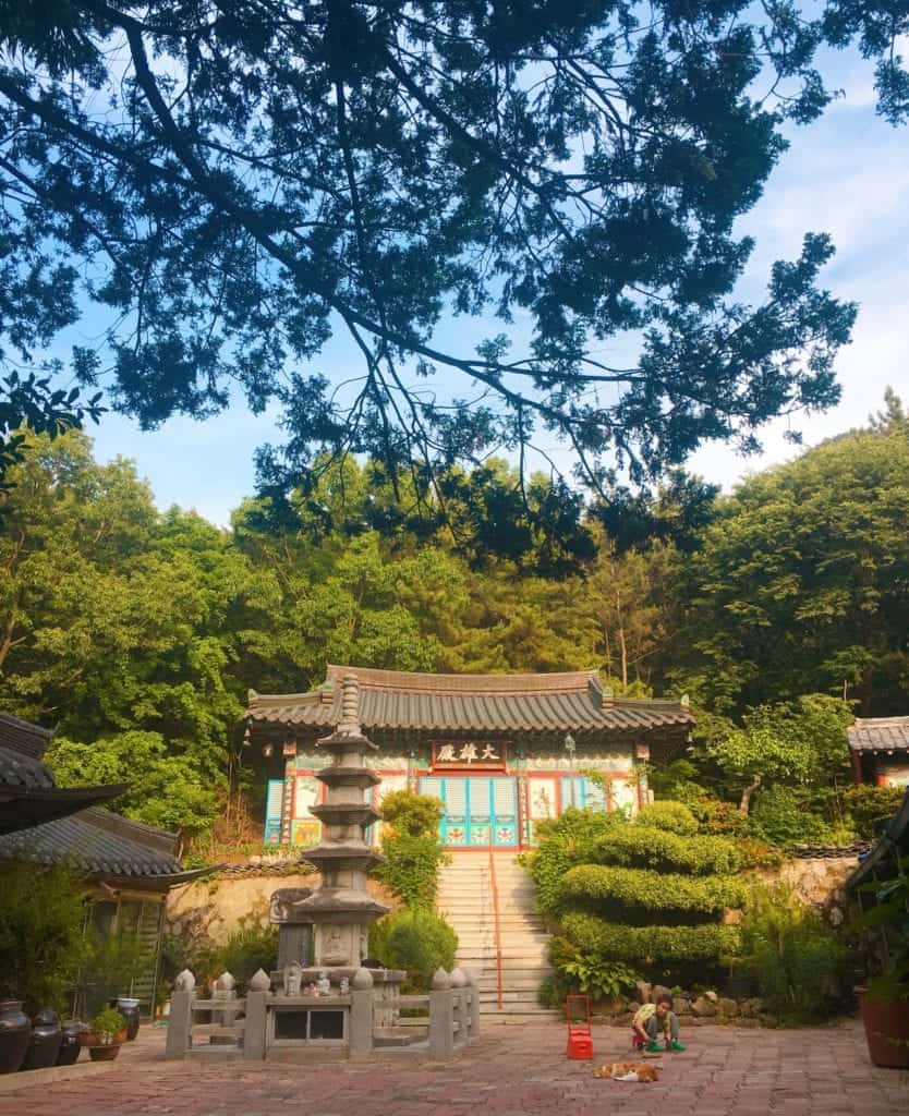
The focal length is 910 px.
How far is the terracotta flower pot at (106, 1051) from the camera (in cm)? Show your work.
Opposite edges: (88, 1052), (120, 1049)
Physical size ≈ 34.8 cm
Size in the image = √((120 − 88)² + (1052 − 1049)²) = 32 px
Distance = focal length × physical size ÷ size in the image = 910 × 34.8 ÷ 32 = 989.6 cm
